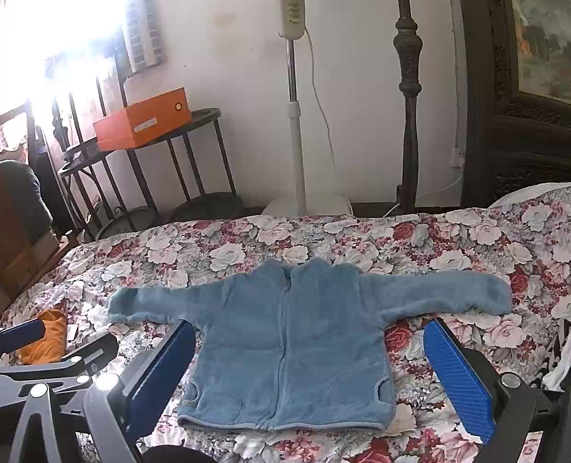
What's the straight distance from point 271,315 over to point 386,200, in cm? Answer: around 79.8 centimeters
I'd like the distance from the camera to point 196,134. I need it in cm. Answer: around 113.3 centimeters
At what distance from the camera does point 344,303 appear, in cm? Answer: around 55.1 centimeters
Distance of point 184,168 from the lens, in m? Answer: around 1.221 meters
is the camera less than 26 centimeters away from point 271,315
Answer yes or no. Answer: no
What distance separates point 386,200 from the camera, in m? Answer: around 1.143 meters
